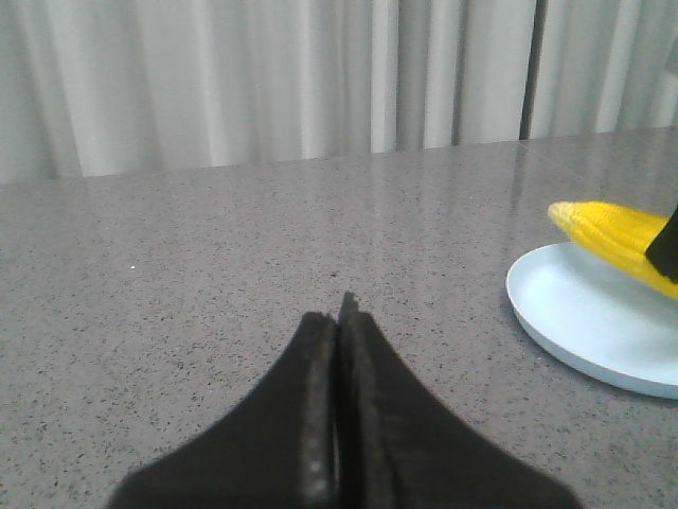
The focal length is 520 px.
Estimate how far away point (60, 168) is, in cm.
72.8
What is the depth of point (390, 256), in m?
0.49
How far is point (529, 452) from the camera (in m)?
0.29
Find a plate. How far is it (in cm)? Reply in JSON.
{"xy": [596, 318], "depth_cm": 39.4}
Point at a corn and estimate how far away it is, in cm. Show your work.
Pixel: (618, 232)
Edges: (608, 261), (637, 210)
Size in pixels = sqrt((637 - 608)^2 + (261 - 210)^2) = 59 px
True size ≈ 4.4 cm
Depth = focal length * true size / size in pixels = 520 * 4.4 / 59 = 38.8 cm
